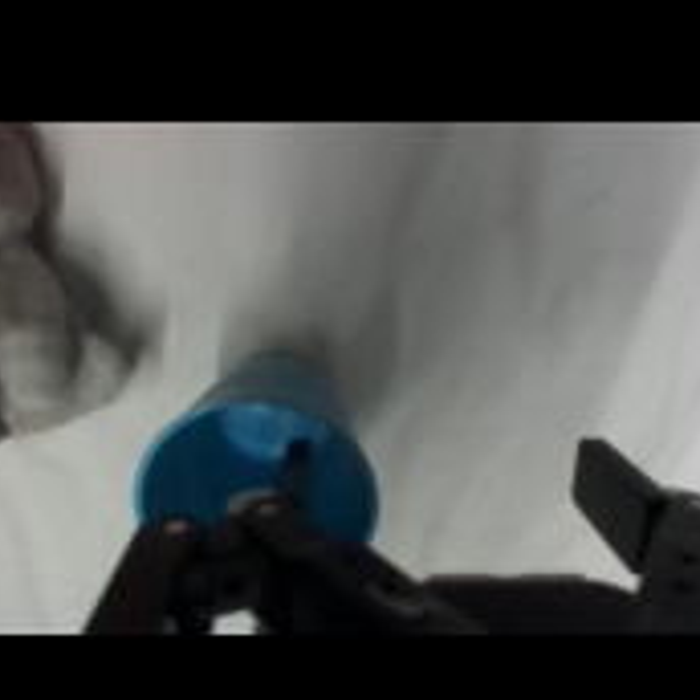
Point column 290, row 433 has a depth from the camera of 23.4 centimetres.
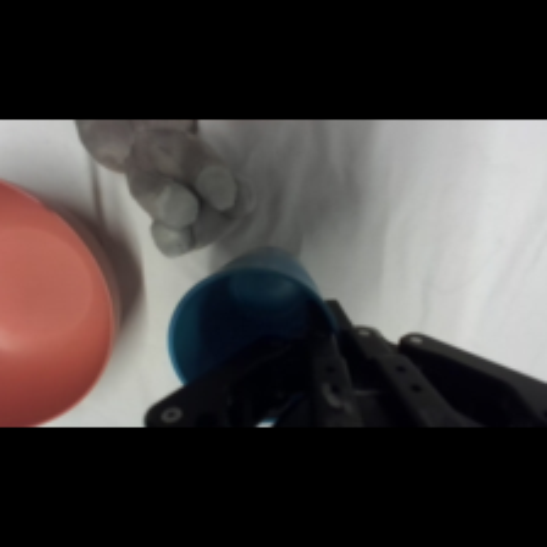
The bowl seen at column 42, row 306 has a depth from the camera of 24.5 centimetres.
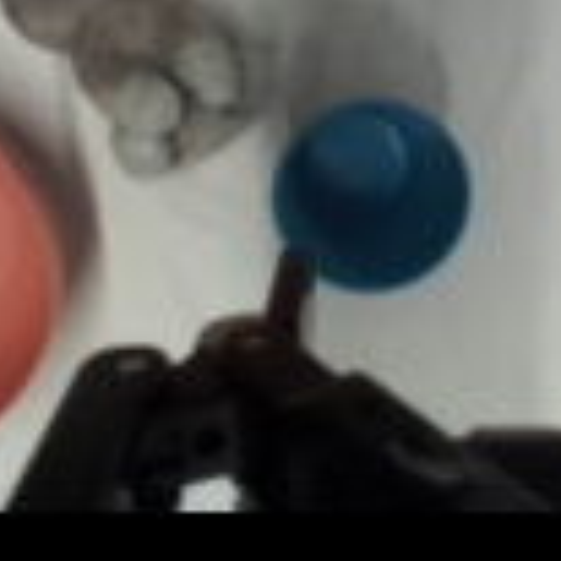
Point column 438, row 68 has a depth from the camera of 30.9 centimetres.
